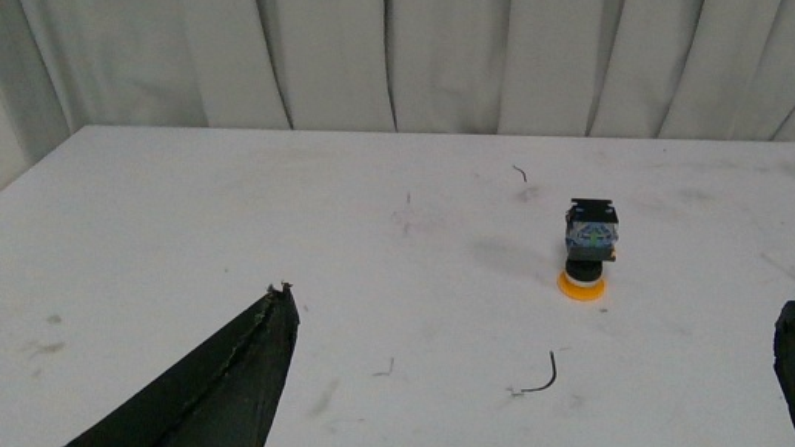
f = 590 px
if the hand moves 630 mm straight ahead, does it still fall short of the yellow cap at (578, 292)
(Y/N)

N

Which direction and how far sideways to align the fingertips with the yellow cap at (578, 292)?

right by 74 mm

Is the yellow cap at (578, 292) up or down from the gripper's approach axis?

down

